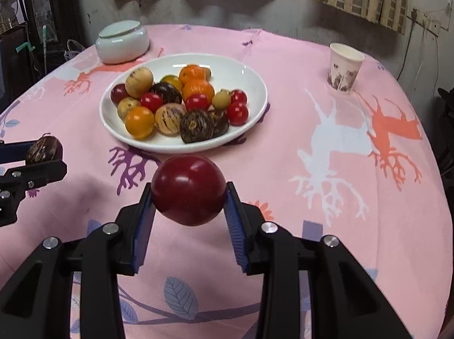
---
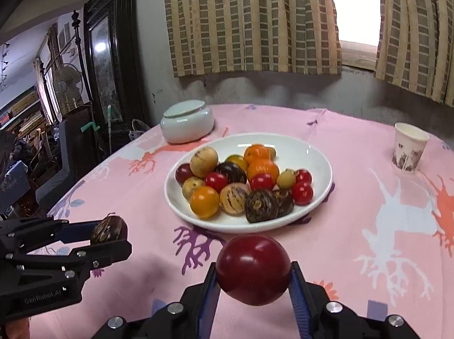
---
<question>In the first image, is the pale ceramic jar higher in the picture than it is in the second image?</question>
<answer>yes</answer>
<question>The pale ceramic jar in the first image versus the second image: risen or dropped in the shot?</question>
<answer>risen</answer>
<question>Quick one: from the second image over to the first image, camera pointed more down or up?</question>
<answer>down</answer>
